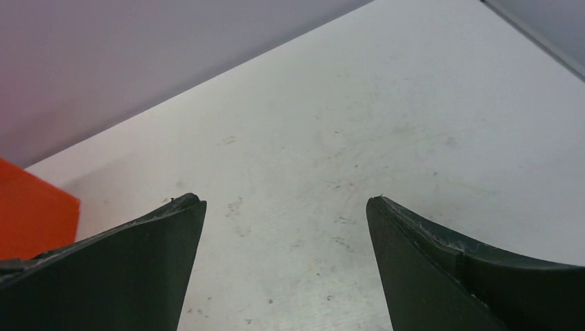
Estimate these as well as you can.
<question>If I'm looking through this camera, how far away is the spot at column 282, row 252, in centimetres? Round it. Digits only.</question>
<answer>41</answer>
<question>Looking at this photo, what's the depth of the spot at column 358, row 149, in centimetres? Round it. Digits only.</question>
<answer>45</answer>
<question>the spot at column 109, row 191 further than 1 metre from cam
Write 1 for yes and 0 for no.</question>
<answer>0</answer>
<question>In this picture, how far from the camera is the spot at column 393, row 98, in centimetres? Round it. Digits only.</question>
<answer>48</answer>
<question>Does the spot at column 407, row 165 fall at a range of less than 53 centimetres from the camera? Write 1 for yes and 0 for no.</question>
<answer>1</answer>
